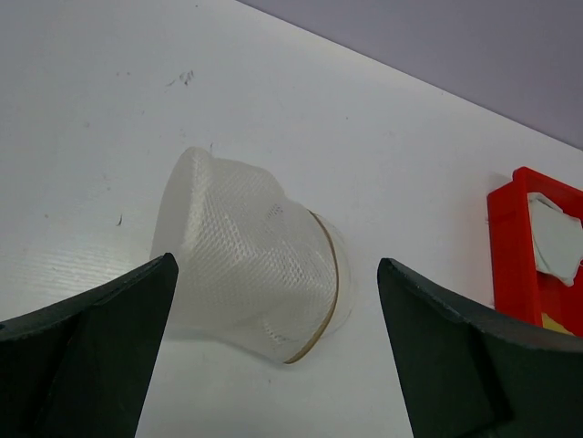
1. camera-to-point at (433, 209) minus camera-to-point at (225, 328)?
Measured from the camera, the point at (433, 209) sits behind the point at (225, 328) by 230mm.
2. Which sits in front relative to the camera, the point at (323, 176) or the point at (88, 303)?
Measured from the camera, the closer of the point at (323, 176) and the point at (88, 303) is the point at (88, 303).
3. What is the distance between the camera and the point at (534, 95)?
From where the picture was taken, the point at (534, 95) is about 651mm away.
